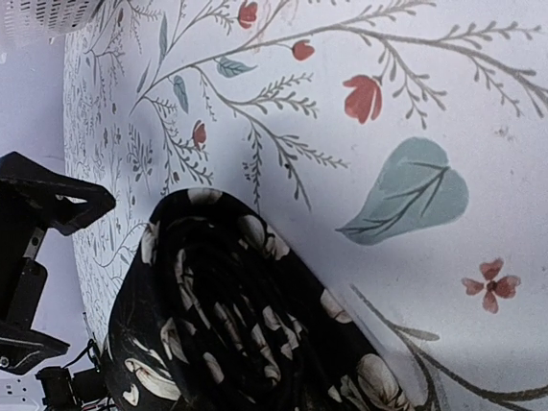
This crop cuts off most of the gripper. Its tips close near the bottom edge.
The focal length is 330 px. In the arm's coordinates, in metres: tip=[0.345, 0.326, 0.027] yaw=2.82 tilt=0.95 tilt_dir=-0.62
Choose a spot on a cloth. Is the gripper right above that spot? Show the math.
Cloth: at (226, 326)
Going straight down, the gripper lands at: (294, 373)
Gap right in the image ≈ -0.004 m
Gap up in the image ≈ 0.025 m
Image right, in the arm's axes = (cos(yaw), sin(yaw)) = (cos(2.82), sin(2.82)) = (-0.949, 0.316)
Image up, in the arm's axes = (-sin(yaw), cos(yaw)) = (-0.316, -0.949)
Move = gap right * image right + gap up * image up = -0.004 * (-0.949, 0.316) + 0.025 * (-0.316, -0.949) = (-0.004, -0.025) m
New position = tip + move = (0.345, 0.326) + (-0.004, -0.025) = (0.341, 0.301) m
Distance to move = sqrt((-0.004)^2 + (-0.025)^2) = 0.025 m
Lined up (within 0.02 m)? 0.025 >= 0.02, so no
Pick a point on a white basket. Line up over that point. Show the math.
White basket: at (15, 23)
Going straight down, the gripper lands at: (294, 373)
Gap right in the image ≈ -0.234 m
Gap up in the image ≈ 0.209 m
Image right, in the arm's axes = (cos(yaw), sin(yaw)) = (cos(2.82), sin(2.82)) = (-0.949, 0.316)
Image up, in the arm's axes = (-sin(yaw), cos(yaw)) = (-0.316, -0.949)
Move = gap right * image right + gap up * image up = -0.234 * (-0.949, 0.316) + 0.209 * (-0.316, -0.949) = (0.156, -0.272) m
New position = tip + move = (0.345, 0.326) + (0.156, -0.272) = (0.501, 0.054) m
Distance to move = sqrt(0.156^2 + (-0.272)^2) = 0.314 m
Lined up already (within 0.02 m)? 0.314 >= 0.02, so no
